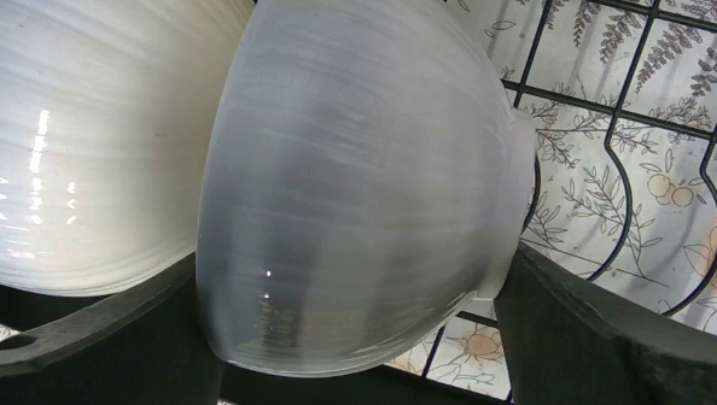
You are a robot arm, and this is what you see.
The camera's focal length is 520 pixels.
What is the distance between the point at <207, 367> and the point at <700, 157>, measured point to point in millimetres? -> 201
Measure the point at <549, 175> to the point at <284, 74>, straight line. Measure in millimetres. -> 151
Quick one: depth of the point at <446, 212> in millimetres? -> 107
Please report the distance between the lens and the point at <600, 404>. Measure in millimetres. -> 79
How far does the camera sit from the point at <284, 74> in millimetres? -> 99
